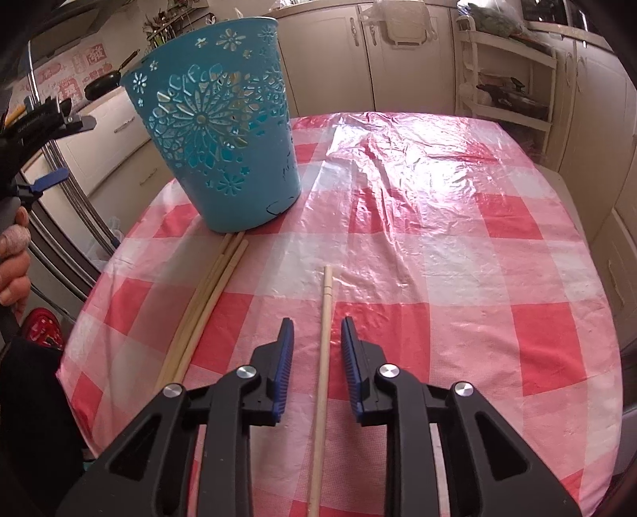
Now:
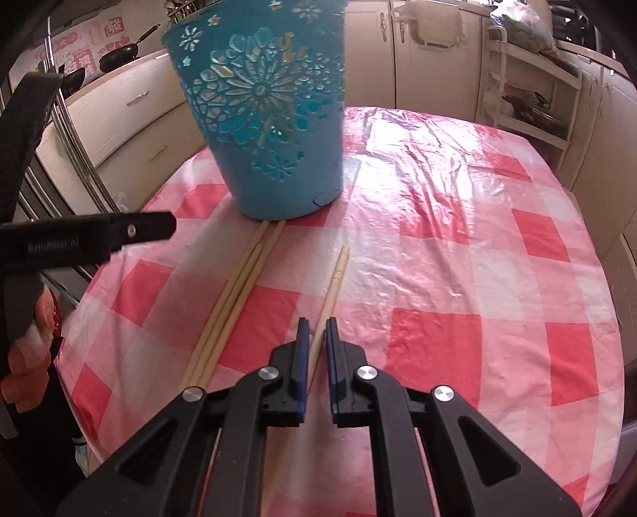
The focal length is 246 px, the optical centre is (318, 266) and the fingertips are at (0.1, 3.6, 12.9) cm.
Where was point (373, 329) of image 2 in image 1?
[316, 324]
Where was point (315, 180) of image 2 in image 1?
[265, 191]
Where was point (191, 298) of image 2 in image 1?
[168, 306]
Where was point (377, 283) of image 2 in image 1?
[322, 280]
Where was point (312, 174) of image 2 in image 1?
[261, 186]
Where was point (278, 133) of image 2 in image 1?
[222, 153]
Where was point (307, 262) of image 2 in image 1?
[262, 267]
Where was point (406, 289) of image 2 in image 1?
[350, 283]
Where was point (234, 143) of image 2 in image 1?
[189, 167]
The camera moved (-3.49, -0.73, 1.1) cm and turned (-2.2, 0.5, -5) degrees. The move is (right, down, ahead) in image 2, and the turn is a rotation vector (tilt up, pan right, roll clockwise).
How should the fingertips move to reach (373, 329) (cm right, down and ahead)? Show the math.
Same point in image 1: (316, 324)
Lens distortion: small
With the camera's turn undone = (316, 324) rotated by (2.2, -0.5, 5) degrees = (309, 314)
Disparity in x = 309 - 373 = -64 px
Pixels from centre = 309 - 318 = -9 px
Depth = (focal length * move right - pixels from centre * move ahead) / disparity = (246 * (-3.49) - (-9) * 1.1) / (-64) = (-858.54 - (-9.9)) / (-64) = -848.64 / (-64) = 13.3 cm
Right of the camera: about 3.1 cm
Down from the camera: about 3.6 cm
Offset = (right, down, depth) - fingertips = (3.1, 3.6, 13.3) - (0.1, 3.6, 12.9) = (3.0, 0.0, 0.4) cm
Between the fingers? maybe
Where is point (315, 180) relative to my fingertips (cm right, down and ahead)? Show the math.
Same point in image 1: (265, 191)
Lens distortion: small
With the camera's turn undone = (265, 191) rotated by (2.2, -0.5, 5) degrees = (269, 176)
Disparity in x = 269 - 315 = -46 px
Pixels from centre = 269 - 318 = -49 px
Depth = (focal length * move right - pixels from centre * move ahead) / disparity = (246 * (-3.49) - (-49) * 1.1) / (-46) = (-858.54 - (-53.9)) / (-46) = -804.64 / (-46) = 17.5 cm
Right of the camera: about -0.3 cm
Down from the camera: about -6.4 cm
Offset = (right, down, depth) - fingertips = (-0.3, -6.4, 17.5) - (0.1, 3.6, 12.9) = (-0.4, -10.0, 4.6) cm
Between the fingers? no
